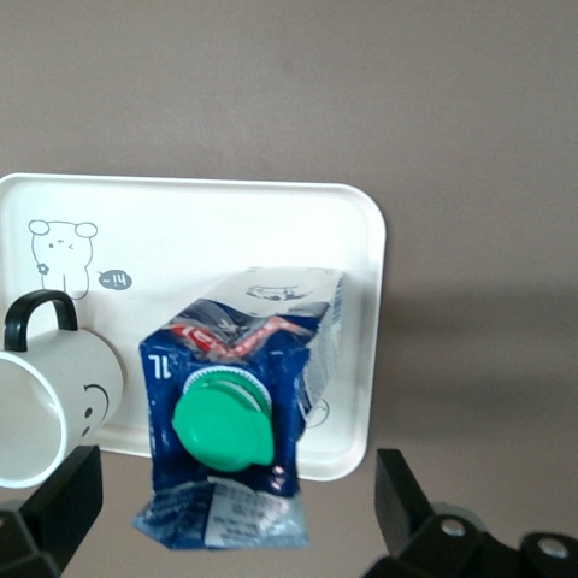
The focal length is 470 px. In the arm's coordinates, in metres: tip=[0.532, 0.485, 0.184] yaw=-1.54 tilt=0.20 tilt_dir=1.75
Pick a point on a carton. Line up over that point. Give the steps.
Carton: pixel (241, 411)
Where the gripper would land: (243, 460)
Gap right in the picture ≈ 0.004 m
Gap up in the picture ≈ 0.024 m
Picture right, in the arm's axes = (cos(yaw), sin(yaw)) = (cos(-1.54), sin(-1.54)) = (0.031, -1.000)
Picture up, in the arm's axes = (-sin(yaw), cos(yaw)) = (1.000, 0.031)
Move = gap right * picture right + gap up * picture up = 0.004 * (0.031, -1.000) + 0.024 * (1.000, 0.031) = (0.024, -0.003) m
Target = tip + move = (0.532, 0.485) + (0.024, -0.003) = (0.556, 0.482) m
Distance to move = sqrt(0.024^2 + (-0.003)^2) = 0.024 m
Already lined up (within 0.02 m)? 0.024 >= 0.02, so no
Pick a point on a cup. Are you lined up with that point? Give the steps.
Cup: pixel (24, 403)
Where the gripper would land: (243, 460)
Gap right in the picture ≈ -0.211 m
Gap up in the picture ≈ -0.052 m (measured in the arm's xy plane; from this camera angle, the point appears above the landing spot)
Picture right, in the arm's axes = (cos(yaw), sin(yaw)) = (cos(-1.54), sin(-1.54)) = (0.031, -1.000)
Picture up, in the arm's axes = (-sin(yaw), cos(yaw)) = (1.000, 0.031)
Move = gap right * picture right + gap up * picture up = -0.211 * (0.031, -1.000) + (-0.052) * (1.000, 0.031) = (-0.059, 0.209) m
Target = tip + move = (0.532, 0.485) + (-0.059, 0.209) = (0.473, 0.694) m
Distance to move = sqrt((-0.059)^2 + 0.209^2) = 0.217 m
Lined up (within 0.02 m)? 0.217 >= 0.02, so no
